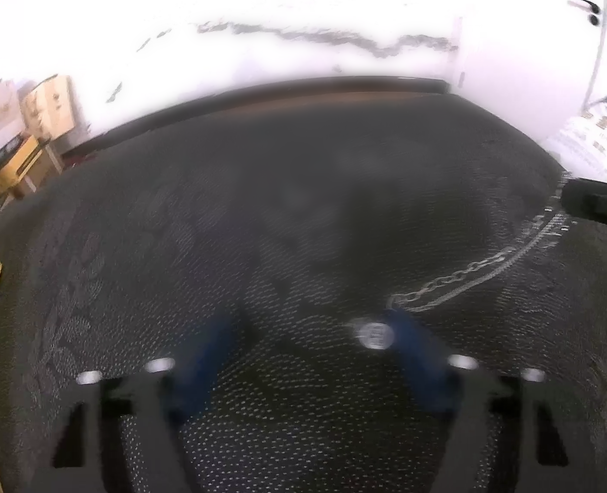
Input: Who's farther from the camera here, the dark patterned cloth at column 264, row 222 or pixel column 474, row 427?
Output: The dark patterned cloth at column 264, row 222.
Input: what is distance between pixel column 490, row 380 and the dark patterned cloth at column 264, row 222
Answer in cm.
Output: 14.1 centimetres.
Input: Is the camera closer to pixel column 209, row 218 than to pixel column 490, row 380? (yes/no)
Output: No.
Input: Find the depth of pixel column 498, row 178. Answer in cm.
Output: 18.2 centimetres.
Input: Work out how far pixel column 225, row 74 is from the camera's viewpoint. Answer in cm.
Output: 110.8 centimetres.
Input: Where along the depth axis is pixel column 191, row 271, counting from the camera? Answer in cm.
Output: 14.0 centimetres.
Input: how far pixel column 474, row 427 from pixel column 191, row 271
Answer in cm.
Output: 14.6 centimetres.
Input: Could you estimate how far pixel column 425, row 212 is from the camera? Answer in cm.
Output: 16.0 centimetres.
